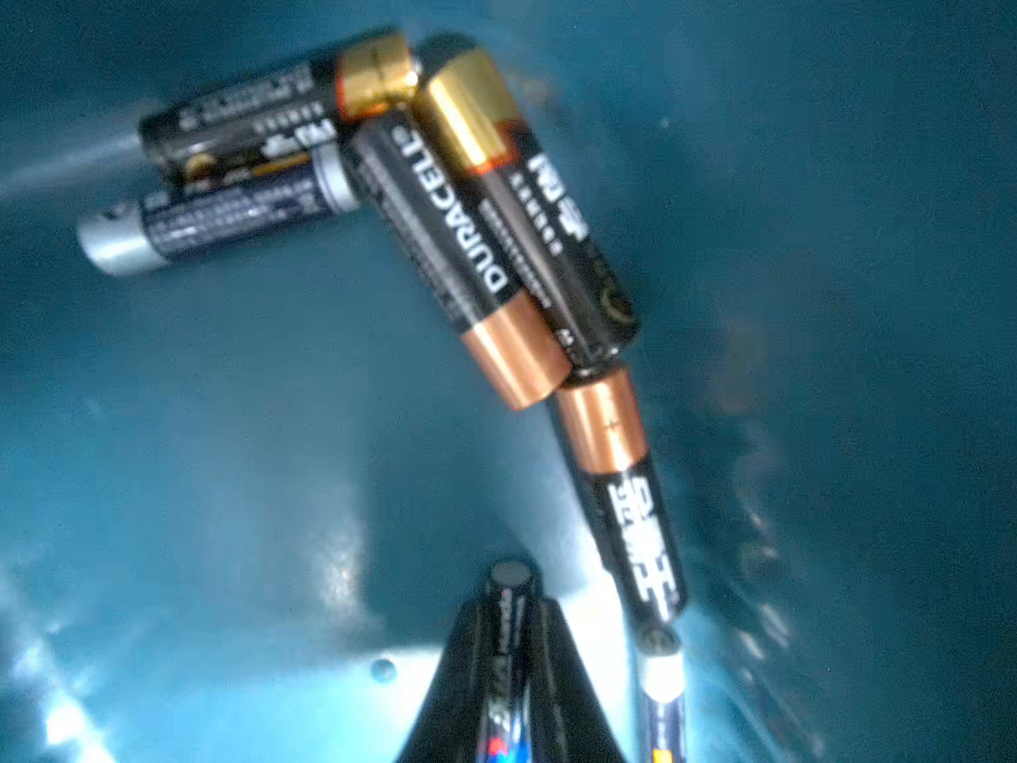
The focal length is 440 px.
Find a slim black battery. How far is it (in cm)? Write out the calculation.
Position in the image: (140, 236)
Edges: (84, 251), (346, 175)
Size in pixels = sqrt((346 - 84)**2 + (251 - 175)**2) = 273 px
Real size ~ 4.5 cm
Distance = focal length * real size / size in pixels = 440 * 4.5 / 273 = 7.3 cm
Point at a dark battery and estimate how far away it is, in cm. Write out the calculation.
Position in the image: (452, 247)
Edges: (425, 280), (492, 234)
Size in pixels = sqrt((492 - 425)**2 + (280 - 234)**2) = 81 px
Real size ~ 1.3 cm
Distance = focal length * real size / size in pixels = 440 * 1.3 / 81 = 7.1 cm
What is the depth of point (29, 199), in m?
0.07
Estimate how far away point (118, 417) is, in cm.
8.2
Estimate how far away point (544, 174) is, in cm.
7.1
